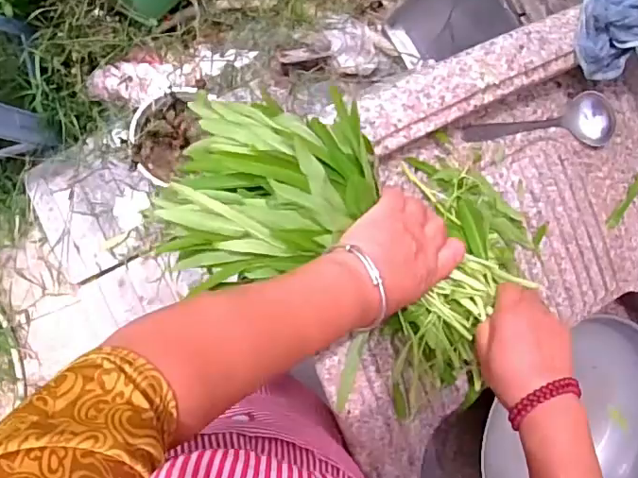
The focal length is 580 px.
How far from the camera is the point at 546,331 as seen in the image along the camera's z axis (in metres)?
0.460

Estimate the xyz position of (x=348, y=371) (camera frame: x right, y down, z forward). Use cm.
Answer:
(2.9, 11.8, 51.9)

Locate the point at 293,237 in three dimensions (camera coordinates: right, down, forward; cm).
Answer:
(-2.0, -0.1, 45.8)

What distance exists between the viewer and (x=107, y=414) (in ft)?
0.768

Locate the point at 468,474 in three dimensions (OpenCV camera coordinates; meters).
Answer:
(0.223, 0.303, 0.736)

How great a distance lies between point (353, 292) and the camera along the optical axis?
0.411 m

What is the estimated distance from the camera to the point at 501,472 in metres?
0.661

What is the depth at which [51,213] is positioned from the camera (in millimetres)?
1214

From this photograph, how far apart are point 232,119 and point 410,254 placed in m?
0.184

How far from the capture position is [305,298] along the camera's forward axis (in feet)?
1.235

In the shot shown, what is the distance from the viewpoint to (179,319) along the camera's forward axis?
30.9cm

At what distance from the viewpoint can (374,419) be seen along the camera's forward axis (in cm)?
52.3

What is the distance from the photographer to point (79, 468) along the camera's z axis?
0.204m
